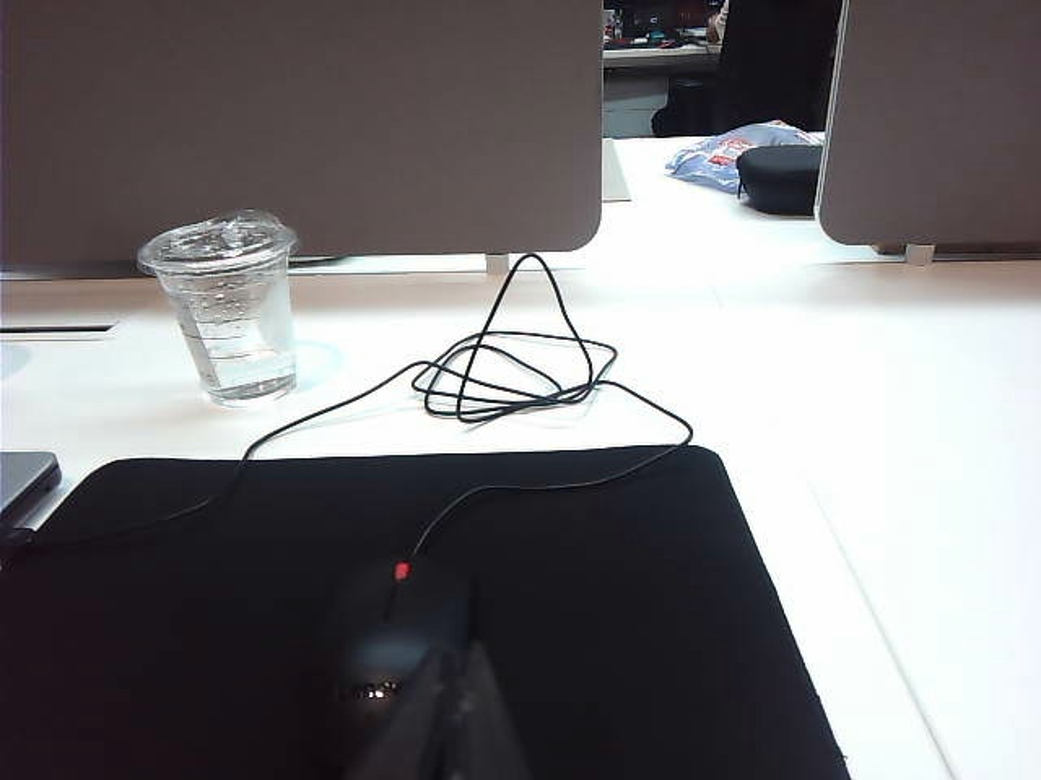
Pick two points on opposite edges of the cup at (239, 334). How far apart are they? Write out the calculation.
True size ~ 12.5 cm
Edge pixels: (208, 219), (258, 401)
Size in pixels = sqrt((258 - 208)**2 + (401 - 219)**2) = 189 px
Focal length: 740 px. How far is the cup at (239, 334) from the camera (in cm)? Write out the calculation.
Distance from the camera = focal length * true size / size in pixels = 740 * 12.5 / 189 = 48.9 cm
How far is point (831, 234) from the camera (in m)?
0.701
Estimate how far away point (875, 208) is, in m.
0.685
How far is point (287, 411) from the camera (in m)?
0.495
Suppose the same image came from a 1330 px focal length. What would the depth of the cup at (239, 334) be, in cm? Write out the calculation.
Distance from the camera = focal length * true size / size in pixels = 1330 * 12.5 / 189 = 88.0 cm
